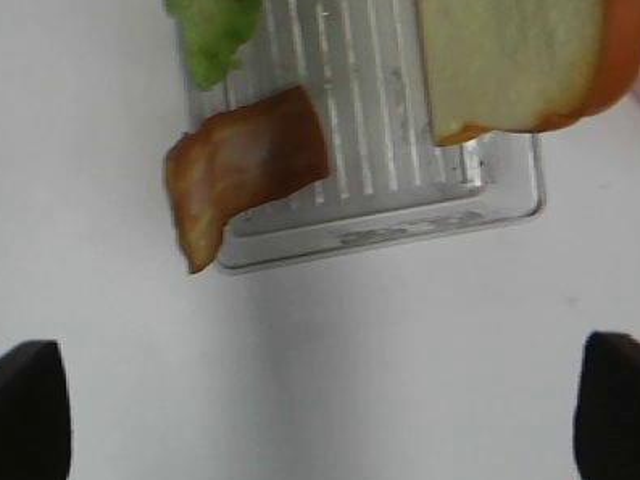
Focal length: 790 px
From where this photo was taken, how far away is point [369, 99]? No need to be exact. 0.35 m.
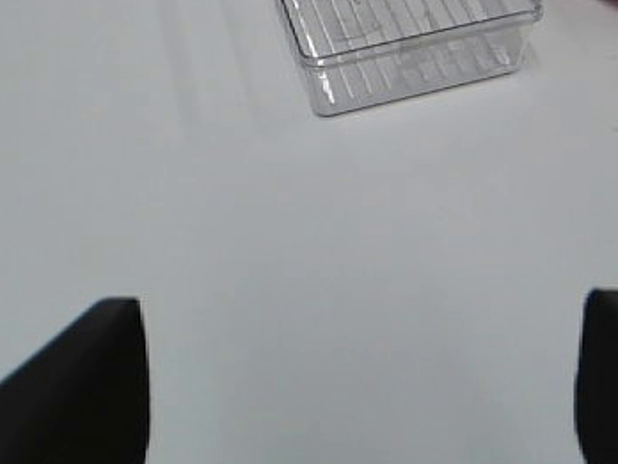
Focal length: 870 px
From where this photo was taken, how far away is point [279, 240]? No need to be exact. 0.43 m.
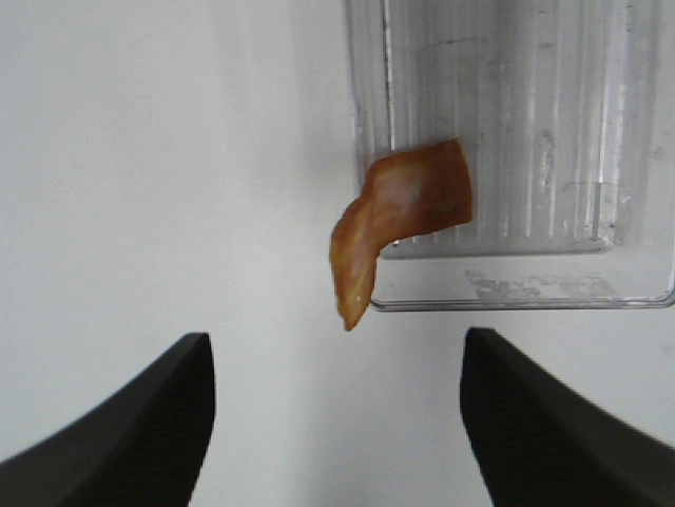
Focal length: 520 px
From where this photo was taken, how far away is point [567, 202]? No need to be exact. 0.26 m.
